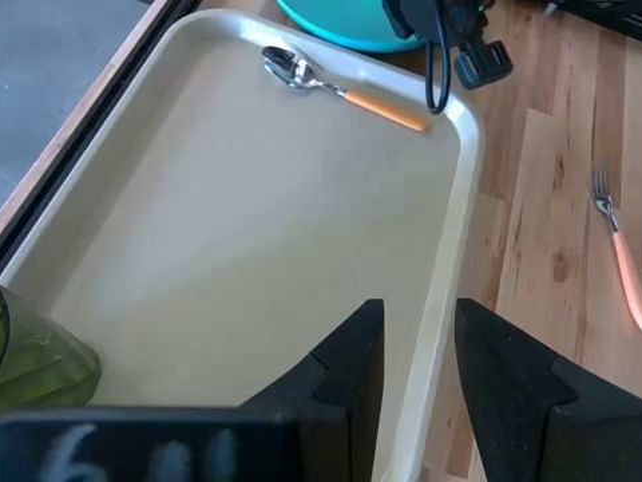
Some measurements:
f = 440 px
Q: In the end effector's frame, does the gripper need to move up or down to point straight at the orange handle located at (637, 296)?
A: Down
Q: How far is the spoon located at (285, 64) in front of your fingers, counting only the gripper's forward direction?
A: 0.399 m
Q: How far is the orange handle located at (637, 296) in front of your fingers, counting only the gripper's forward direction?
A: 0.320 m
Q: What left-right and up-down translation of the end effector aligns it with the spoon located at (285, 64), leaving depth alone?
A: 0.118 m to the left, 0.078 m up
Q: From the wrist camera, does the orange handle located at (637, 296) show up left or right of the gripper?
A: Right
